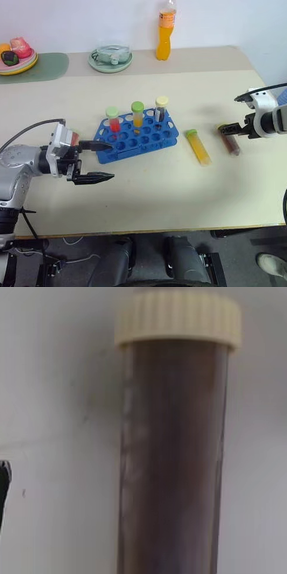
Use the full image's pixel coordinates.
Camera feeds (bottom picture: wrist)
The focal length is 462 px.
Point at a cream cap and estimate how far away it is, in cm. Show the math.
Pixel: (177, 317)
Edge pixels: (116, 317), (241, 321)
Size in the image = √((241 − 116)² + (321 − 317)²) = 125 px
Real size ≈ 3.4 cm
Distance from the camera = focal length × real size ÷ size in the image = 462 × 3.4 ÷ 125 = 12.6 cm
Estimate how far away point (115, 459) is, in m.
0.141
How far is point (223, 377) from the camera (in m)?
0.125
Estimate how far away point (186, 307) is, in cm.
11.7
